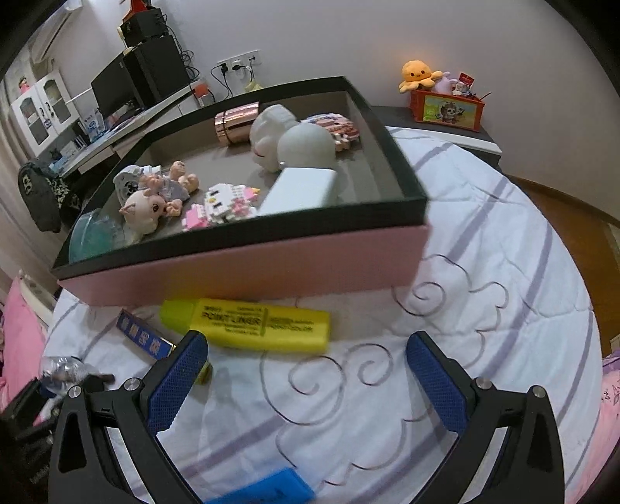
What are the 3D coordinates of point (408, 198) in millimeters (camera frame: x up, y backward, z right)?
(24, -79, 37)

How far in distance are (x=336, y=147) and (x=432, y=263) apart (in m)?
0.125

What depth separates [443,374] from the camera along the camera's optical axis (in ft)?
0.230

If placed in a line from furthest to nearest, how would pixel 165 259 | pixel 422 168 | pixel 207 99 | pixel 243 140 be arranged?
pixel 207 99, pixel 243 140, pixel 422 168, pixel 165 259

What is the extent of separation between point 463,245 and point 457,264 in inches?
0.63

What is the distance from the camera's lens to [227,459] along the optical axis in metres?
0.085

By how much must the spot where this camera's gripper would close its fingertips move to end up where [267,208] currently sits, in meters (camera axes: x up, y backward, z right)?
(0.070, -0.008, -0.023)

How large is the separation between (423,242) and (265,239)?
0.066 metres

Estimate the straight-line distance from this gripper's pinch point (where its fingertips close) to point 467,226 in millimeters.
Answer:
123

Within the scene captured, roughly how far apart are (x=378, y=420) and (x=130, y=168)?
0.972ft

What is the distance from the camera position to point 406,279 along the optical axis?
0.378 ft

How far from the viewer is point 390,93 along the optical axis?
90.7cm

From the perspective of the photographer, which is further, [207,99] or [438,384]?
[207,99]

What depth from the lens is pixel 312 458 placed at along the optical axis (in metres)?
0.082

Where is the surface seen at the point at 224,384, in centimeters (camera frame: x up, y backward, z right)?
(-6.2, -10.9, -4.2)

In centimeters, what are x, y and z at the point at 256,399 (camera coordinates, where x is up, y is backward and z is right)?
(-6.6, -10.3, -2.4)

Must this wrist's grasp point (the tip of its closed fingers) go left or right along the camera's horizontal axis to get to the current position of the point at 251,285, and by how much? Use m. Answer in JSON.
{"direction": "left", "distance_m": 0.028}

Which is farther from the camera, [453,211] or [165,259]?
[453,211]

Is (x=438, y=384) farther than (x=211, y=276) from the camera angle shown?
No

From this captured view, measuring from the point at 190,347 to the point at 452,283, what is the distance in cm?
13.4

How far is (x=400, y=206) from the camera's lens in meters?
0.080

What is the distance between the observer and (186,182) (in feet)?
0.628

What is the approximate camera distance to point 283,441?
89mm

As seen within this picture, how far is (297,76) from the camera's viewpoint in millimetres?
930

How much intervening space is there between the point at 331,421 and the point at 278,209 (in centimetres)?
11.5

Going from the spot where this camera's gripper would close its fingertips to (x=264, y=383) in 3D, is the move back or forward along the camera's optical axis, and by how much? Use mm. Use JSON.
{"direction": "back", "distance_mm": 22}

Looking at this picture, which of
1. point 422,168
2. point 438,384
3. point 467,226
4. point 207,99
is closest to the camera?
point 438,384
